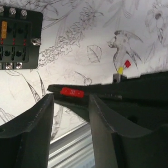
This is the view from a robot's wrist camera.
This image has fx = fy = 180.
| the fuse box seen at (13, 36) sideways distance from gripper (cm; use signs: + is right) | -7 |
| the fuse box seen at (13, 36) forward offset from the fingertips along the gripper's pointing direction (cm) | 10 |
